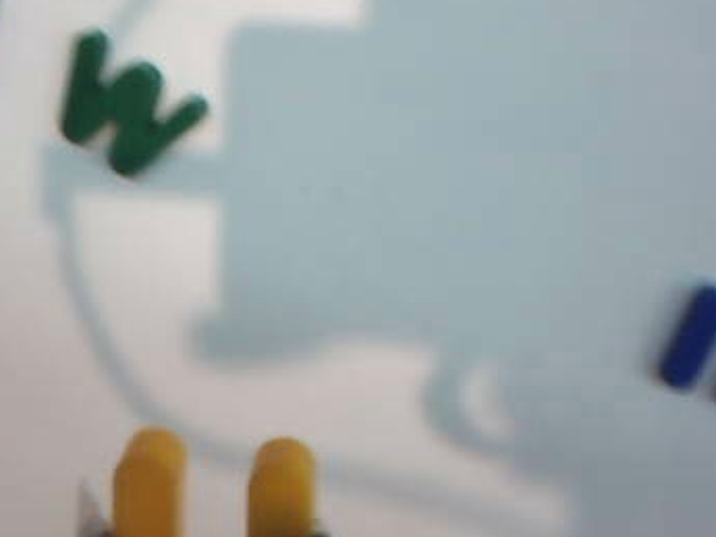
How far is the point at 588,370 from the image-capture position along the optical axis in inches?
8.32

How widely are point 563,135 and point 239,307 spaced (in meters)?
0.080

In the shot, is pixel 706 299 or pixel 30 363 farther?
pixel 30 363

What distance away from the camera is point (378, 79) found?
0.639 feet

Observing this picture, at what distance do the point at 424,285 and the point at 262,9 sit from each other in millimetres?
69

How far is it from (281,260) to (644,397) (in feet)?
0.275

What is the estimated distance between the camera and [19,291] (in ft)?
0.717

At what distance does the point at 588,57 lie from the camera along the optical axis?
189mm

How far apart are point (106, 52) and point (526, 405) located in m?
0.120

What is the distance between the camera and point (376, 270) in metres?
0.208

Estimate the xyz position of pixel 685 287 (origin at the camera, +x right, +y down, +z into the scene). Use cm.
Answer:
(6.8, 0.4, 20.3)

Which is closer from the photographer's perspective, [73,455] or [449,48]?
[449,48]

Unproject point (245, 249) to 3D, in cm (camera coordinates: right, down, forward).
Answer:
(-2.5, -0.4, 21.0)

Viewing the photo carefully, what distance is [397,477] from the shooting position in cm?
22.4

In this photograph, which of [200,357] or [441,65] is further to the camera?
[200,357]

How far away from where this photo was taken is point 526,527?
225 millimetres

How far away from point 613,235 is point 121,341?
0.113m

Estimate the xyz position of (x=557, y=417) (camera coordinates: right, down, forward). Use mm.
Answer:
(44, 33, 216)

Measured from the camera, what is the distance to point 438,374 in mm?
215

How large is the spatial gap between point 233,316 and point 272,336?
0.010m

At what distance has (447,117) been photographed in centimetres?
19.6
